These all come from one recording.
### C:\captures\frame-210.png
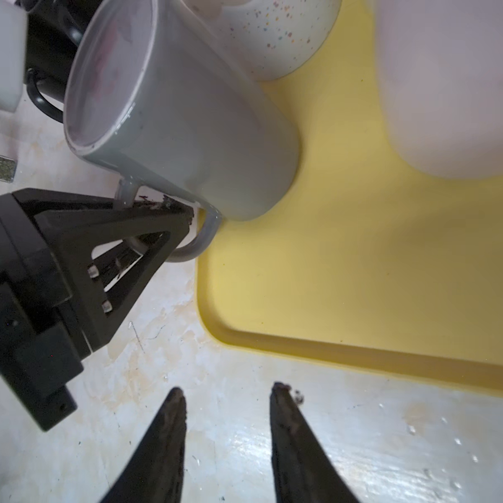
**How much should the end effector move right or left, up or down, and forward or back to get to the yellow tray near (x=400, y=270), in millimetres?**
The move is 96 mm to the right, 4 mm up and 66 mm forward.

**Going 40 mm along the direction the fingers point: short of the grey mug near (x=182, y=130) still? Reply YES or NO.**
YES.

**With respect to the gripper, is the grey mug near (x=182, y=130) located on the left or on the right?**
Left!

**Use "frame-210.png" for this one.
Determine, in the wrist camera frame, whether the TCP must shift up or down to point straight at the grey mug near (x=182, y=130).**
Up in the wrist-cam view.

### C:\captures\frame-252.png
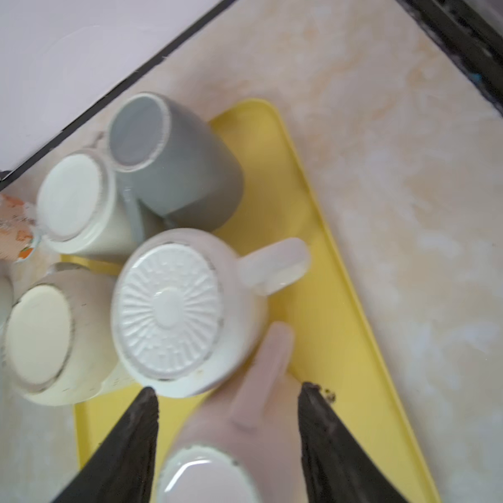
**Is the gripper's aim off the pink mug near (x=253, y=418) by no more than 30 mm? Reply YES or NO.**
NO.

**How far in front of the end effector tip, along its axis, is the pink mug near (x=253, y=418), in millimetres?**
23 mm or so.

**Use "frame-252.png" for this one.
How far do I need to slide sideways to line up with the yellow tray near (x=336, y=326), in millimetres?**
I'd say 83 mm to the right.

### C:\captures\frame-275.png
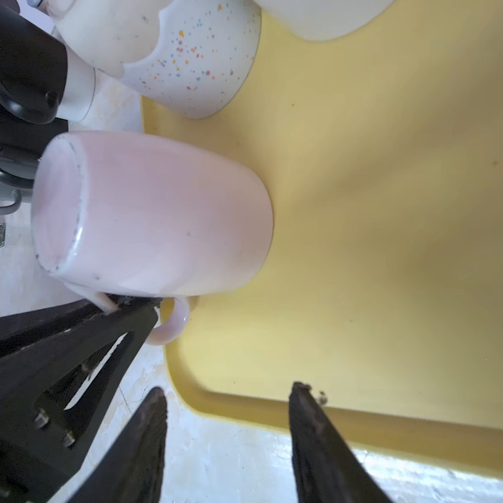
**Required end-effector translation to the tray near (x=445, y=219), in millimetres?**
Move the gripper 90 mm to the right, 43 mm up and 42 mm forward.

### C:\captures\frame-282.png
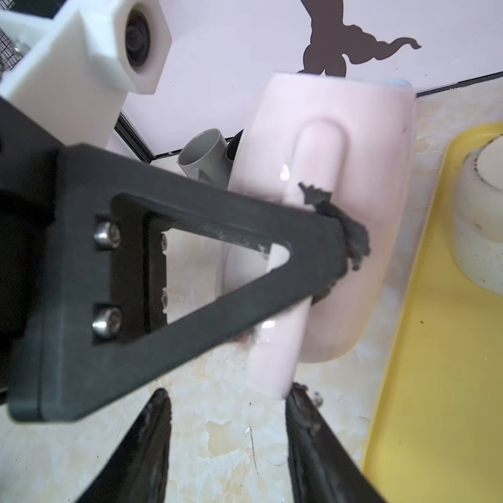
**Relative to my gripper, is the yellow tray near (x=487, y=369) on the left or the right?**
Pretty sure it's right.

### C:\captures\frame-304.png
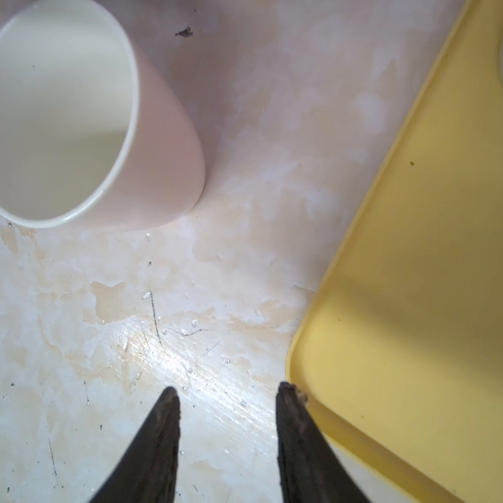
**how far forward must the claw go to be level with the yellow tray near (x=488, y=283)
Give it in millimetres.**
58 mm from the fingertips.

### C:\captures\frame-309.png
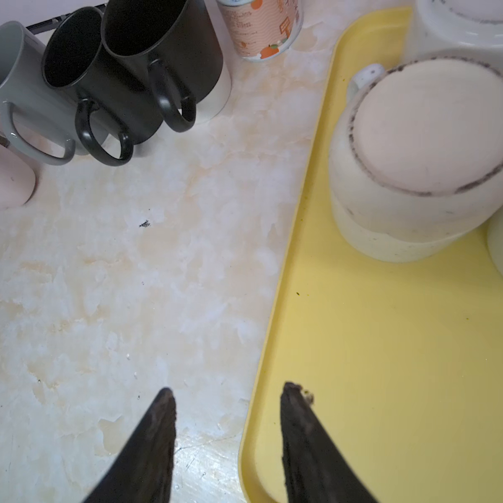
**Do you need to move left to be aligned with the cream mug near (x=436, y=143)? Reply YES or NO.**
NO.

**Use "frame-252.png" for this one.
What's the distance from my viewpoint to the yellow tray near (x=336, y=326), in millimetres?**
Somewhere near 206 mm.

